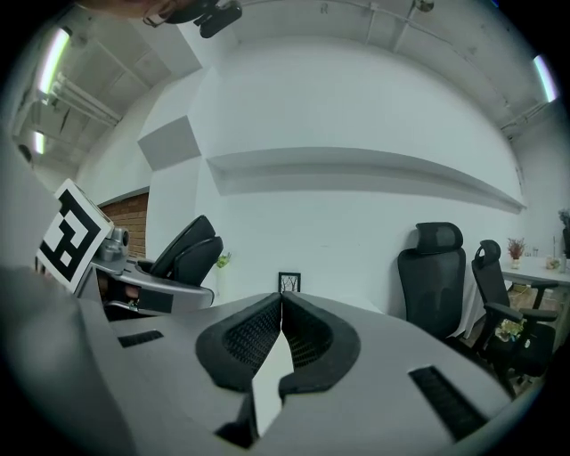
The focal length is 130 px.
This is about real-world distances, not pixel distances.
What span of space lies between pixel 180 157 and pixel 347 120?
853 millimetres

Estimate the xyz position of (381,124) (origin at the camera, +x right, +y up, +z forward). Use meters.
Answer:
(0.496, 0.517, 0.504)

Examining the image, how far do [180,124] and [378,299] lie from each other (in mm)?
1328

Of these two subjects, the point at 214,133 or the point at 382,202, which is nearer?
the point at 214,133

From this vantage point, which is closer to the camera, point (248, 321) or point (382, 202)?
point (248, 321)

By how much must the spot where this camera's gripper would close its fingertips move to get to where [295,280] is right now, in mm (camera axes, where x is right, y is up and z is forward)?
(59, -223, 535)

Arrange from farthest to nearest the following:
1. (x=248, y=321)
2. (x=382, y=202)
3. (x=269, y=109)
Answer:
(x=382, y=202)
(x=269, y=109)
(x=248, y=321)

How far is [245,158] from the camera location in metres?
0.615

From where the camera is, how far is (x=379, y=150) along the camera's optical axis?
0.499 m

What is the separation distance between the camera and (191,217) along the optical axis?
52.6cm

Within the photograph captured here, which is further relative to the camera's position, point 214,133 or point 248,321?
point 214,133

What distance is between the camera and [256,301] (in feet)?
0.296

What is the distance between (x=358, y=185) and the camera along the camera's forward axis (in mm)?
657

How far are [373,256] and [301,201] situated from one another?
19.01 inches

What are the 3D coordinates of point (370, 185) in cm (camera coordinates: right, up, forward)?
(47.3, 21.6, 65.1)

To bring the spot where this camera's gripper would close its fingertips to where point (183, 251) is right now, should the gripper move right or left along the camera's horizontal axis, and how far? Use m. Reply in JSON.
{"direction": "left", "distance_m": 0.106}

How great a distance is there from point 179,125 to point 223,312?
75.6 cm

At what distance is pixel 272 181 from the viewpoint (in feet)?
2.290

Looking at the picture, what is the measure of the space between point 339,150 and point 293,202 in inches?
13.19

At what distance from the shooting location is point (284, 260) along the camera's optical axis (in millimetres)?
666

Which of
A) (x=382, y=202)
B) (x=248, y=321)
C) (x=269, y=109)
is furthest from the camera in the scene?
(x=382, y=202)

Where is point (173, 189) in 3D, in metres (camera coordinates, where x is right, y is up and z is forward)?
(-0.561, 0.180, 0.550)

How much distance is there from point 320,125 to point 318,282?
30.14 inches

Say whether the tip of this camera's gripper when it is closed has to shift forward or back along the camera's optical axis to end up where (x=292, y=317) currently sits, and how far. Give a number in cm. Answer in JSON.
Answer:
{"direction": "back", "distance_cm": 1.8}

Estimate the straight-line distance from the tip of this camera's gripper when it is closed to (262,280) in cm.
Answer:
62.1

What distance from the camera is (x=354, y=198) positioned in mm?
655

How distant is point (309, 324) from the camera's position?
0.071 meters
